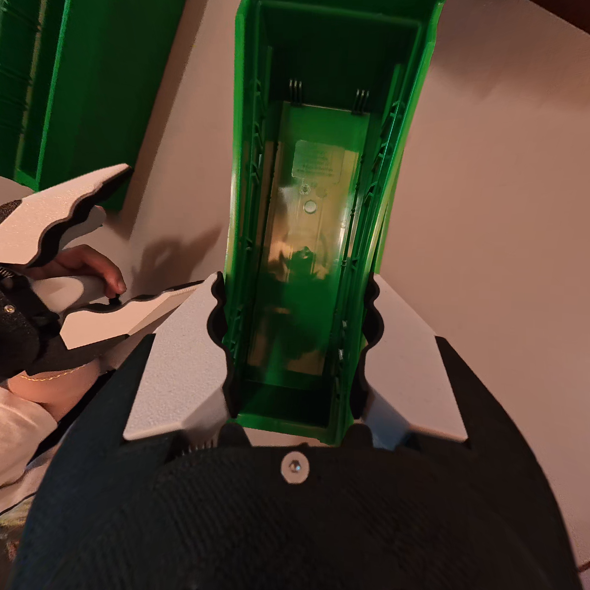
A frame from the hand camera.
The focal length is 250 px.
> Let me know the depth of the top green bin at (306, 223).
204 millimetres.
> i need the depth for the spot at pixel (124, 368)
75 millimetres.
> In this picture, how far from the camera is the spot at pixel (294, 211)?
204 millimetres.
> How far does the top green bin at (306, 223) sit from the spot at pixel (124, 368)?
164 millimetres.
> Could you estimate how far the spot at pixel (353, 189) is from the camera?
207 millimetres.
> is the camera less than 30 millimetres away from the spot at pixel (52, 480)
No.
